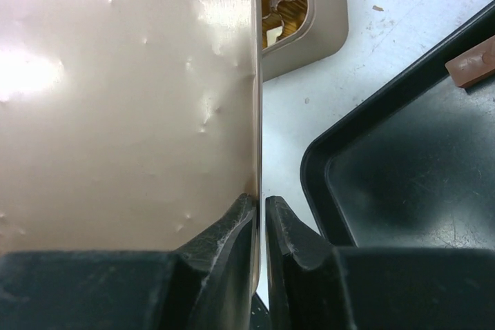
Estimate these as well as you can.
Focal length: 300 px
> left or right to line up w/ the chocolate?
right
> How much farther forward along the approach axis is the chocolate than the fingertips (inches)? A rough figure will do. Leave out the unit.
4
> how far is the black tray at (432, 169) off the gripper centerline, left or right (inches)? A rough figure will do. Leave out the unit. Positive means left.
-5
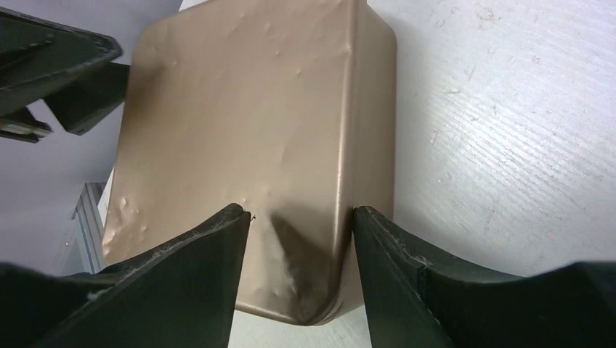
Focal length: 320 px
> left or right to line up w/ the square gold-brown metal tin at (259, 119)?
left
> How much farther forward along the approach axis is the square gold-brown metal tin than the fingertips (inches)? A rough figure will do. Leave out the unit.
2
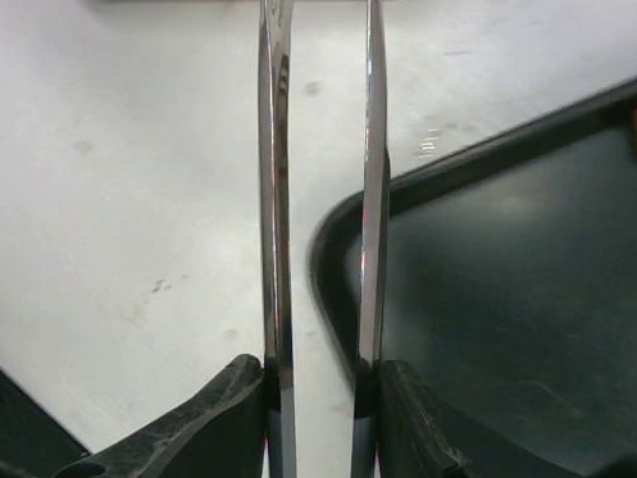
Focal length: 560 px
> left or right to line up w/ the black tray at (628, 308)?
right
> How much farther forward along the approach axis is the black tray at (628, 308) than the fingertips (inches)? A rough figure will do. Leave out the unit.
3
